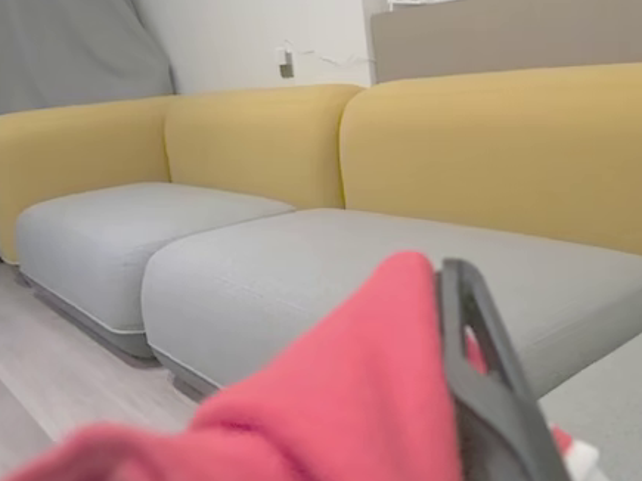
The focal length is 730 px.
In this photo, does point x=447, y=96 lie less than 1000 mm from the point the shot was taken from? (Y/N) N.
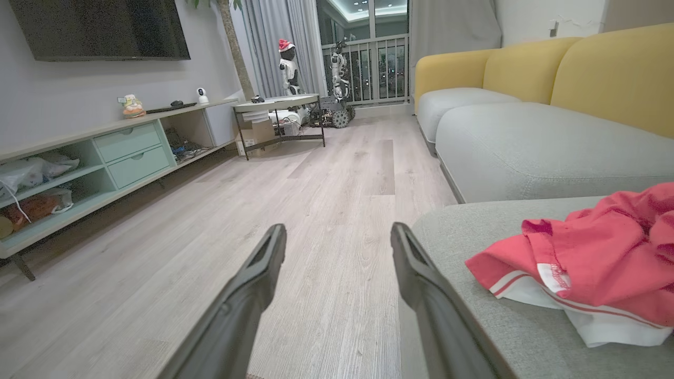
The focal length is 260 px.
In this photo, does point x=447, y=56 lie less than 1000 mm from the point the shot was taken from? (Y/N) N.
